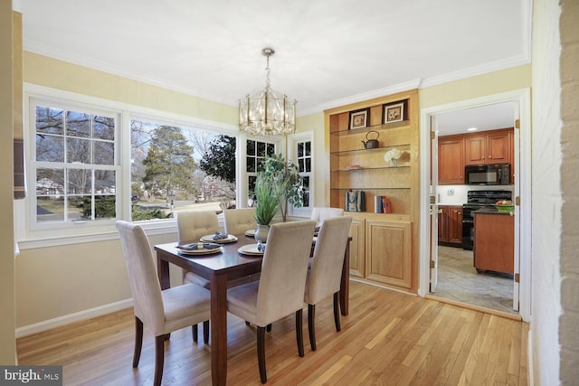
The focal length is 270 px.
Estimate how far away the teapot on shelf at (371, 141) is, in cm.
378.3
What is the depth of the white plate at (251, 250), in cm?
206.7
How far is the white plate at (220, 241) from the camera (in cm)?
248.4
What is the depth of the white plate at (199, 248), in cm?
207.2
